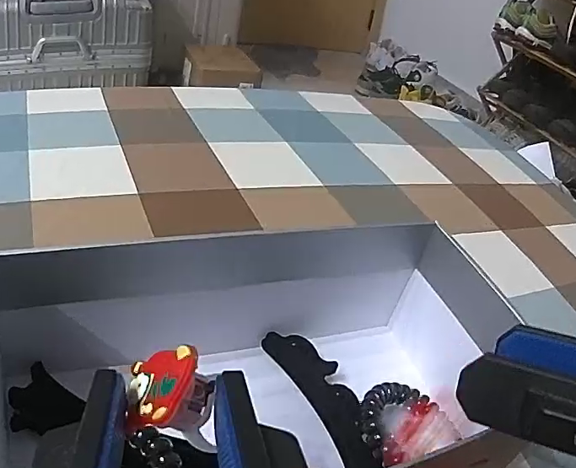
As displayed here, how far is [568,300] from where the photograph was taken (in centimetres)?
32.2

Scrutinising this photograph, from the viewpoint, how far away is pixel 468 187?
419 millimetres

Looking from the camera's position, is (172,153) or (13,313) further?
(172,153)

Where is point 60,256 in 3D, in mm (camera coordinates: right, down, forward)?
(-71, 7, 153)

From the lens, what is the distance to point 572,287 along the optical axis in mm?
336

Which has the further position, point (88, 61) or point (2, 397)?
point (88, 61)

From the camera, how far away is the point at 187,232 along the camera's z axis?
279 mm

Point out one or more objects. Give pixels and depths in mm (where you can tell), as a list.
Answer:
- black coil tie (374,407)
- open grey box (211,260): 180 mm

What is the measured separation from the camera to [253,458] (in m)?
0.08

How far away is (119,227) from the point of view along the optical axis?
0.27 meters

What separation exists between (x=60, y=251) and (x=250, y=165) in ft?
0.71

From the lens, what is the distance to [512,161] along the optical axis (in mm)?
504

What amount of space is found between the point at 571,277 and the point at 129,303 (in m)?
0.32

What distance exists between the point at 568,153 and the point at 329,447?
1.47 metres

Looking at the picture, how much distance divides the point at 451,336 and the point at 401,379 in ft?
0.10

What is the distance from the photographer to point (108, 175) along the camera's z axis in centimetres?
30.7

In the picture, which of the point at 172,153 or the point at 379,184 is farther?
the point at 379,184

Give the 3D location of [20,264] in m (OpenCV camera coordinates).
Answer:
(-0.083, 0.009, 0.147)
